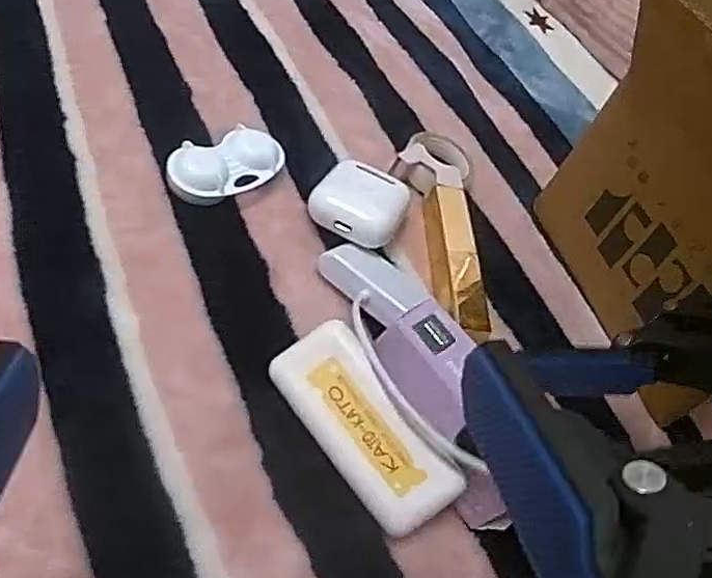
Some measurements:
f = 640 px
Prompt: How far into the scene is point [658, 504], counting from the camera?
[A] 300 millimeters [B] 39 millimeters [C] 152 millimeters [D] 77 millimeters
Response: D

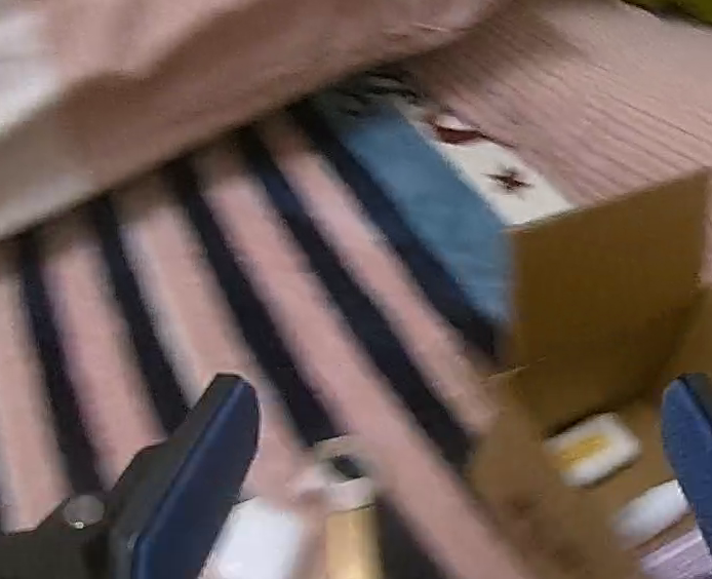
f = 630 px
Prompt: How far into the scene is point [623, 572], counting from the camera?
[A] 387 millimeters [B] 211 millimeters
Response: B

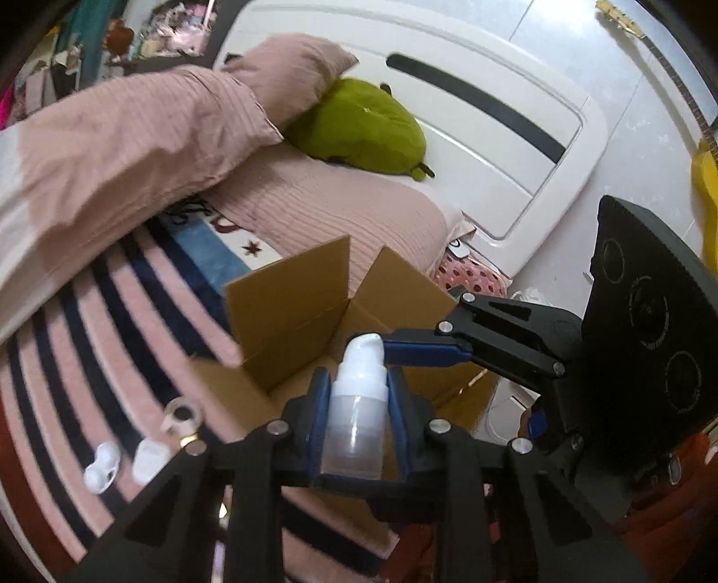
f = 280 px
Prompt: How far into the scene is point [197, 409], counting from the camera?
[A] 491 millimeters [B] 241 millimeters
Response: B

